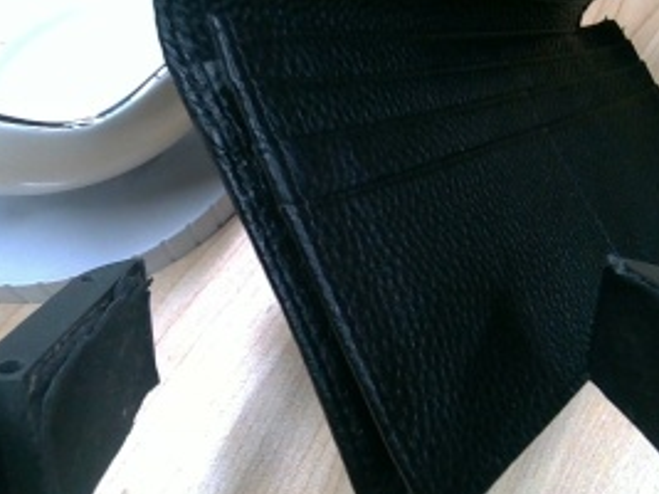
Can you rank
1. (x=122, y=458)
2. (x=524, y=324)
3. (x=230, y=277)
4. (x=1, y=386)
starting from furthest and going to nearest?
(x=230, y=277)
(x=122, y=458)
(x=524, y=324)
(x=1, y=386)

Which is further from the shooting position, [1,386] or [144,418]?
[144,418]

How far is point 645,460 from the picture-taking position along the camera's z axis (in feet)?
0.544

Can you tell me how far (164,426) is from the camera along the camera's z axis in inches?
6.32

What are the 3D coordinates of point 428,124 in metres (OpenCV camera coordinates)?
(0.023, -0.029, 0.128)

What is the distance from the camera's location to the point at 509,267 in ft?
0.423

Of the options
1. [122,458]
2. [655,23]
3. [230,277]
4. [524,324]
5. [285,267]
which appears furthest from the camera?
[655,23]

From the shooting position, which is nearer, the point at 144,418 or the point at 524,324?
the point at 524,324

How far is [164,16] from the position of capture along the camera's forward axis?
98mm

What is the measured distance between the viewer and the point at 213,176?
18.3 cm

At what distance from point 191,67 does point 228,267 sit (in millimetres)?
95

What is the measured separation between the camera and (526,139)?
0.150m

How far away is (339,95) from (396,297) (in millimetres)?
44

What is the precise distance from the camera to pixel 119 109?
12.6 cm

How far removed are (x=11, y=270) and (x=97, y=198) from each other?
3.5 centimetres

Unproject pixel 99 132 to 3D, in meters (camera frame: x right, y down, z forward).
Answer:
(-0.055, -0.028, 0.127)

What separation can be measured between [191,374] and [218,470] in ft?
0.099

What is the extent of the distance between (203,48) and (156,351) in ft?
0.344

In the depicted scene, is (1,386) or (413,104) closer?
(1,386)

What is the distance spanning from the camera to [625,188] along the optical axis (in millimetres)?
174

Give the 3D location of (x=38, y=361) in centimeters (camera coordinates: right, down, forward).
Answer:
(-3.5, 1.4, 6.3)

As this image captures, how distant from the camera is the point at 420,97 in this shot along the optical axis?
5.11 inches

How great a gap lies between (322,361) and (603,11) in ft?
0.761
